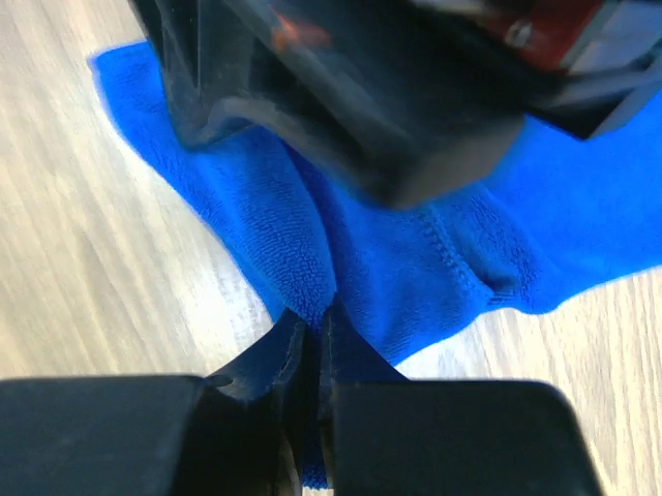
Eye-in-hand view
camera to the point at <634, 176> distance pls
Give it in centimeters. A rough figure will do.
Approximately 16 cm
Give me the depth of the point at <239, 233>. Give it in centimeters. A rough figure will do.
Approximately 13 cm
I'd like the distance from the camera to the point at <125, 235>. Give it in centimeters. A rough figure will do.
Approximately 17 cm
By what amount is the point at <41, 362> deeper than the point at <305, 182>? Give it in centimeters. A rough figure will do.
Approximately 4 cm
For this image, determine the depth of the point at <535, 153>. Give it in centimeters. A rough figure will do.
Approximately 16 cm
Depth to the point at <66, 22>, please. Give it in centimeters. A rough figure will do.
Approximately 16 cm
